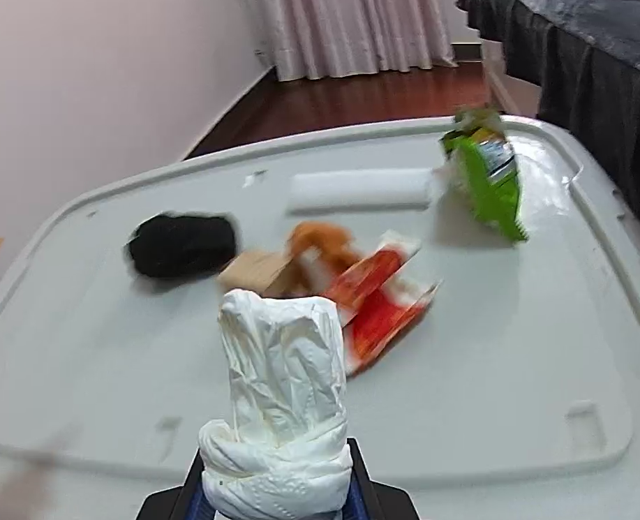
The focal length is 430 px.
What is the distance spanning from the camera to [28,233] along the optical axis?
0.740 m

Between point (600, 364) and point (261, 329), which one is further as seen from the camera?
point (600, 364)

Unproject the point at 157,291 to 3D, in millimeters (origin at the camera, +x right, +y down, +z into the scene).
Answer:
(-131, 22, 332)

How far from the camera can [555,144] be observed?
38.0 centimetres

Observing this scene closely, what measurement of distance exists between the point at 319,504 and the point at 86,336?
297mm

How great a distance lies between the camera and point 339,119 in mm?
1547

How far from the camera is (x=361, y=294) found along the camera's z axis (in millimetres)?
225

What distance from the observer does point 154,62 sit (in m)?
1.173

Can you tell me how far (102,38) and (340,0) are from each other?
3.770 ft

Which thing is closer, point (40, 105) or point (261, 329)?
point (261, 329)

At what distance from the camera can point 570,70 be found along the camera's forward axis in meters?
0.415

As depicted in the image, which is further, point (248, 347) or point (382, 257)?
point (382, 257)

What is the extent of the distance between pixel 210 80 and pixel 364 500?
1.649 metres

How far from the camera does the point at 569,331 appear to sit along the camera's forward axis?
0.216 metres

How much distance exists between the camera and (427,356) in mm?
226

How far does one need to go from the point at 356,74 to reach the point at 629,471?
2036 mm

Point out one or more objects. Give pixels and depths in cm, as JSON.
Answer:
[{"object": "wooden block", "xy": [257, 271], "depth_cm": 26.5}]

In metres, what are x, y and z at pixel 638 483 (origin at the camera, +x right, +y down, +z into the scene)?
(0.154, 0.091, 0.139)
